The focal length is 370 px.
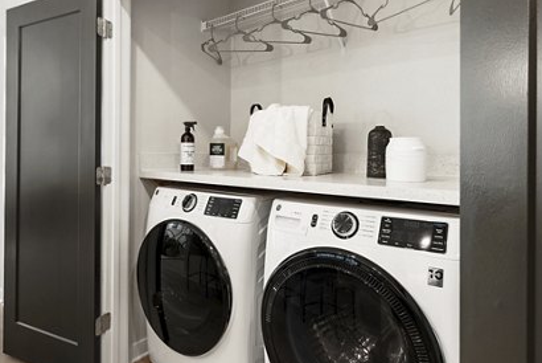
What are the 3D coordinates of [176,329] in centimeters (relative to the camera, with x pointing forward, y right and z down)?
(173, -45, 69)

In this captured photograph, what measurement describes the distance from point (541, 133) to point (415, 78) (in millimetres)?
1253

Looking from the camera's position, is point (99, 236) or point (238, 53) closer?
point (99, 236)

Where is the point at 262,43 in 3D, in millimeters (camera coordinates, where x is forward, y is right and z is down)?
(2167, -57, -839)

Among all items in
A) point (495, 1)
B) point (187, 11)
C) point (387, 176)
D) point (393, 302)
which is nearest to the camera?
point (495, 1)

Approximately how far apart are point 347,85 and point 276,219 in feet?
3.14

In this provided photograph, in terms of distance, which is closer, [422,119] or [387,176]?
[387,176]

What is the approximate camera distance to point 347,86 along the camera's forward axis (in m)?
1.99

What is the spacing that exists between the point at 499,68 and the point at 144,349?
6.97 ft

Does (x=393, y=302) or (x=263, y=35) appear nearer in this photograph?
(x=393, y=302)

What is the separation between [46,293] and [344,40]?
2072mm

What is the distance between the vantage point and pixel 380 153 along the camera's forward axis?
1.65 meters

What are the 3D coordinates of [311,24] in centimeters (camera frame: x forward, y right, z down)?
(208, 23, -90)

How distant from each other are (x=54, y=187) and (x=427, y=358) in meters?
1.76

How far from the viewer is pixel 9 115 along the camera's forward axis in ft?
6.31

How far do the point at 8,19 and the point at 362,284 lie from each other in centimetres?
226

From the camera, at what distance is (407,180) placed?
54.8 inches

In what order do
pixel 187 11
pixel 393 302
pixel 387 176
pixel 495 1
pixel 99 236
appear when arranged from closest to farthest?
pixel 495 1 → pixel 393 302 → pixel 387 176 → pixel 99 236 → pixel 187 11

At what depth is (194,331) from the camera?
1.68 meters

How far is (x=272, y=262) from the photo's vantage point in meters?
1.42

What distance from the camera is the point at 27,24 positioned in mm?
1822

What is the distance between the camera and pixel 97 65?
163cm

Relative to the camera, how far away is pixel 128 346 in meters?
1.95
